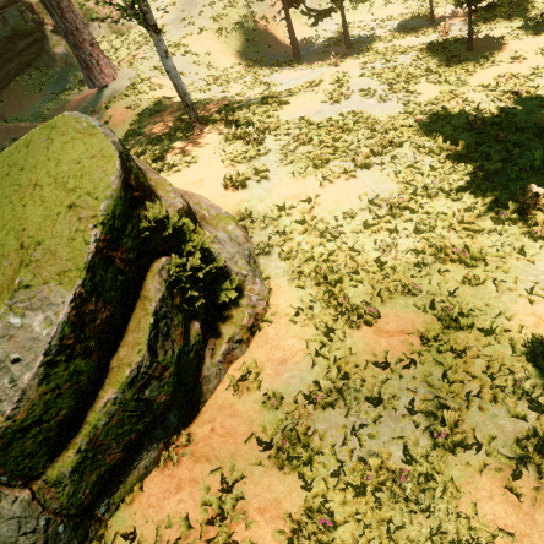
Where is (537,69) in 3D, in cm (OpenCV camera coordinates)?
(1132, -864, 1504)

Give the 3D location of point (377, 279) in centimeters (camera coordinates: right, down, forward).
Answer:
(259, 17, 926)

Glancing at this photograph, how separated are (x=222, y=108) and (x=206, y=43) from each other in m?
12.5

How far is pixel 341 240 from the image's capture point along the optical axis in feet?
33.9

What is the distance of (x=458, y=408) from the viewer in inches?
265

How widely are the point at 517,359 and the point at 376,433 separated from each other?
2921mm

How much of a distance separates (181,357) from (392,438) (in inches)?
158

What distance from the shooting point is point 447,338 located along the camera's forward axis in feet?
25.4

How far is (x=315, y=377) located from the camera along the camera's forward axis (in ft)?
26.4

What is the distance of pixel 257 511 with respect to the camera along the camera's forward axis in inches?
260

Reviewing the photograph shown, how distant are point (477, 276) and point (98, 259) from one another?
7658mm

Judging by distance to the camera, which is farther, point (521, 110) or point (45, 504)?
point (521, 110)

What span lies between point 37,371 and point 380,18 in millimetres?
30490

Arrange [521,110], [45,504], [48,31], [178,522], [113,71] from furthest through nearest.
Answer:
[48,31] → [113,71] → [521,110] → [178,522] → [45,504]

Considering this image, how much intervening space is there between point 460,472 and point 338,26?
100ft

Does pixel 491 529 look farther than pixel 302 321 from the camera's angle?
No

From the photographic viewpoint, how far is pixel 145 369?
662 centimetres

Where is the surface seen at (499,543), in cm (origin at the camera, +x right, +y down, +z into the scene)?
(314, 370, 541)

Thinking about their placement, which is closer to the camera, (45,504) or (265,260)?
(45,504)

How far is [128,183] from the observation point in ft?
22.0

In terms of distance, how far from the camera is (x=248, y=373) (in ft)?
28.0

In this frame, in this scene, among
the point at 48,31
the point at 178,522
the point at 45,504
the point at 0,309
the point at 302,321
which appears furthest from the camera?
the point at 48,31

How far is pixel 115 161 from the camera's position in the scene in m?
6.64
